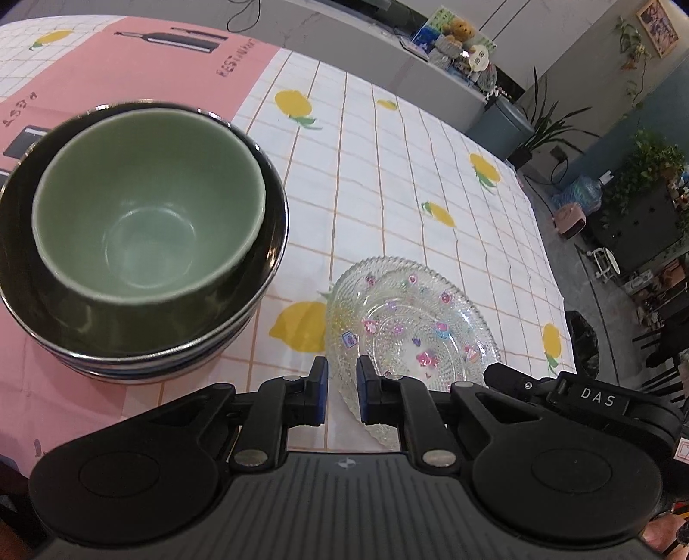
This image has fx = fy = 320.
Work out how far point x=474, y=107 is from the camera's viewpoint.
132.9cm
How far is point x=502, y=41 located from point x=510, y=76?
22.8cm
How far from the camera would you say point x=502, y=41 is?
116.0cm
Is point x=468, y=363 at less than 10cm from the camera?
nope
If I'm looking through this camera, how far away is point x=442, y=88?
126.8cm
